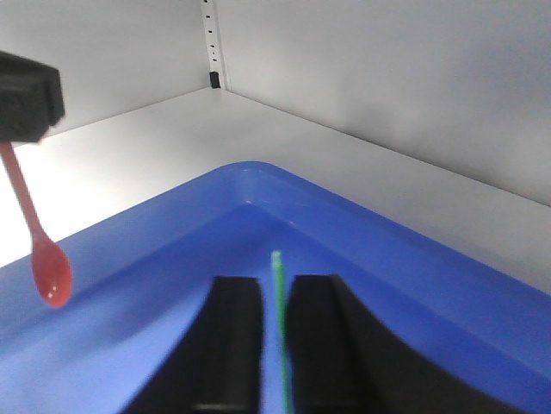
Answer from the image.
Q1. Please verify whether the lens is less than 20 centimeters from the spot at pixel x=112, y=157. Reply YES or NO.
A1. NO

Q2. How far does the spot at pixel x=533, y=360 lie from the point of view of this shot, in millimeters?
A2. ~224 millimeters

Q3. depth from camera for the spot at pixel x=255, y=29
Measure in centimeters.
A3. ~55 centimeters

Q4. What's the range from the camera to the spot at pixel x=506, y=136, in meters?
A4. ~0.35 meters

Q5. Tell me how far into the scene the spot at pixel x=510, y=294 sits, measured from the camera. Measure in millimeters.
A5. ~233 millimeters

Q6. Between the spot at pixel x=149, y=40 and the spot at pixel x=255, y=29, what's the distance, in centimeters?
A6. ~16 centimeters

